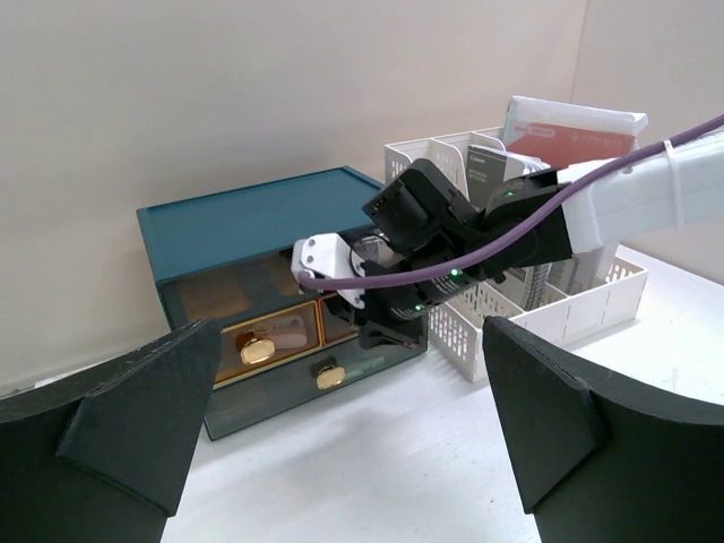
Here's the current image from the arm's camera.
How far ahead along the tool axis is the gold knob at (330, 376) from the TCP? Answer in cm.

18.1cm

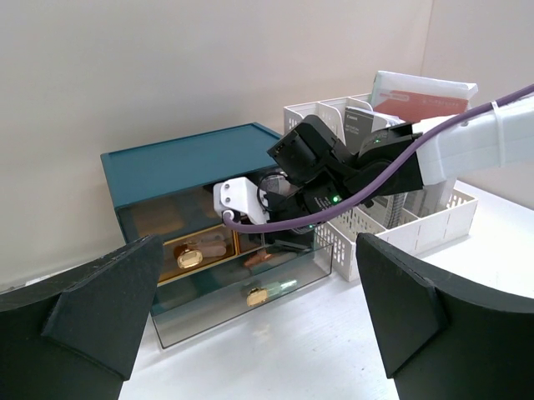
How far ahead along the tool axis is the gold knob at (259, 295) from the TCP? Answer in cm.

13.7cm

